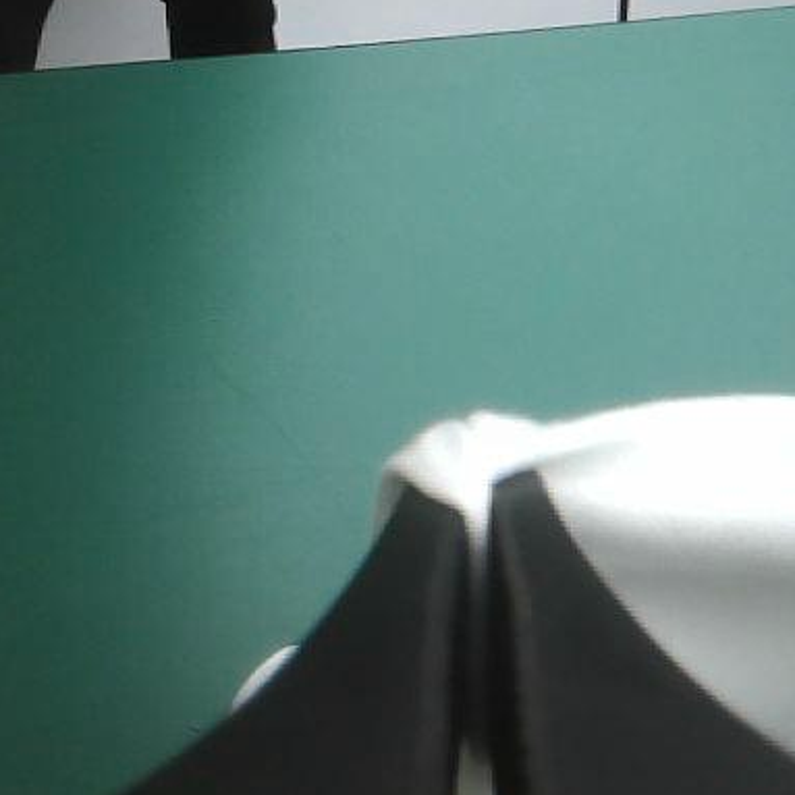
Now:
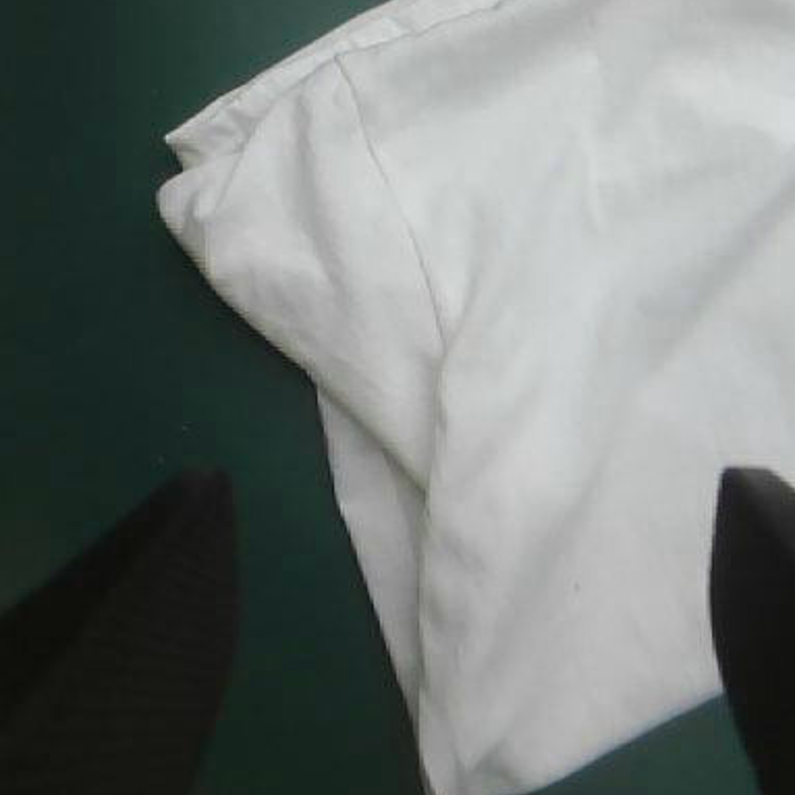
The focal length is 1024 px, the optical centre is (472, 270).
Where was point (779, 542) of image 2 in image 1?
on the gripper
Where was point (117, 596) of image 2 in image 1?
on the gripper
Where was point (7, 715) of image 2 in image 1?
on the gripper
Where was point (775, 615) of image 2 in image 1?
on the gripper
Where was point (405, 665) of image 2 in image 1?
out of view
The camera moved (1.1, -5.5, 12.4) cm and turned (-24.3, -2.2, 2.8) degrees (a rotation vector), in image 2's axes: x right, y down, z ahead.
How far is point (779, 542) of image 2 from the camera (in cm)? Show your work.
Same point in image 1: it moves with the camera, so can't triangulate
Depth ≈ 9.7 cm
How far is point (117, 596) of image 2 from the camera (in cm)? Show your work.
Same point in image 1: it moves with the camera, so can't triangulate
Depth ≈ 8.7 cm
